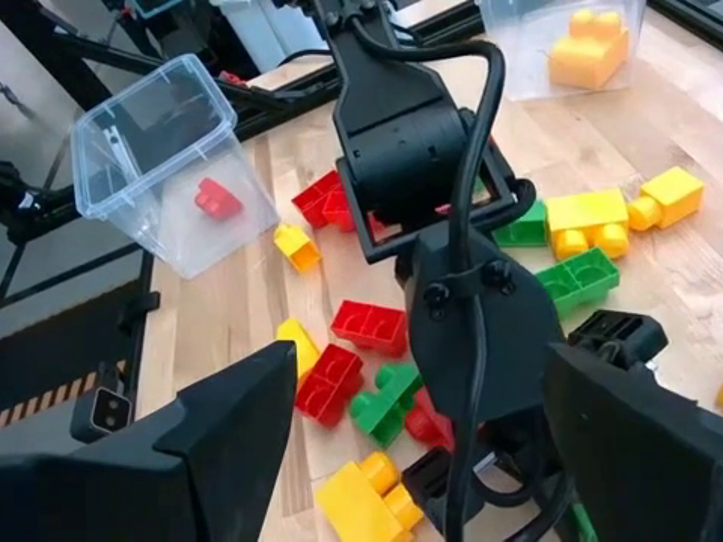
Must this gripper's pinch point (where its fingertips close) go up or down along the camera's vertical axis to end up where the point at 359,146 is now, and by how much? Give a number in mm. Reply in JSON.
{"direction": "up", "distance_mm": 82}

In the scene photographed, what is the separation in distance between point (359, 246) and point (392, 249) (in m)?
0.29

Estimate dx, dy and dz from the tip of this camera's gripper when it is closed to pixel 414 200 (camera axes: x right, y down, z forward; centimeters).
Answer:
(1.4, -5.5, 14.1)

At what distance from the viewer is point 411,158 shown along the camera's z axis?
0.785 feet

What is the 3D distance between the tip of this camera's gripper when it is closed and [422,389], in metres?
0.28

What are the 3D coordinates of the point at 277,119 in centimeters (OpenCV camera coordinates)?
(-12.8, -23.3, 75.4)

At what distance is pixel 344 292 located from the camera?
1.653ft

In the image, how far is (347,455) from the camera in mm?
396

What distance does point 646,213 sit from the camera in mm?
403

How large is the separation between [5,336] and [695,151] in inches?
106.53

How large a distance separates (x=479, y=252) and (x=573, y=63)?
443mm

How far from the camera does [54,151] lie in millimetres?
3335

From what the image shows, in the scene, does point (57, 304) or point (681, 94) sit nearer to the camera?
point (681, 94)

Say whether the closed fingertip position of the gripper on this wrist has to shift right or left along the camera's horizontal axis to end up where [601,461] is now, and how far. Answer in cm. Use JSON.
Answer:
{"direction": "right", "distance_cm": 2.7}

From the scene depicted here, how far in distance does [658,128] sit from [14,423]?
7.425 ft

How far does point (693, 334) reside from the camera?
35.4cm

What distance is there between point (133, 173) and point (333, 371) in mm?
436

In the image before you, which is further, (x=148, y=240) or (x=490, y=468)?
(x=148, y=240)

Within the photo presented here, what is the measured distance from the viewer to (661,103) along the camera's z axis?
502mm

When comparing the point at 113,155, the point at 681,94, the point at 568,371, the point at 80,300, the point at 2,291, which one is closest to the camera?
the point at 568,371

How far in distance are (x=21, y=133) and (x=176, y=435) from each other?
4571mm

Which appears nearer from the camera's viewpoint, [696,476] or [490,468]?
[696,476]

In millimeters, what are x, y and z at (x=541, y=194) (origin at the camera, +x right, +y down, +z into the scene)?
(183, -77, 487)

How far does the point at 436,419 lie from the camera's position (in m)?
0.35

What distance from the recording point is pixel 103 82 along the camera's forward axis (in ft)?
2.24

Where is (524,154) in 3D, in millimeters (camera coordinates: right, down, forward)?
(181, -129, 531)

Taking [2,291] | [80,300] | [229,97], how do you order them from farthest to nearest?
[2,291], [80,300], [229,97]
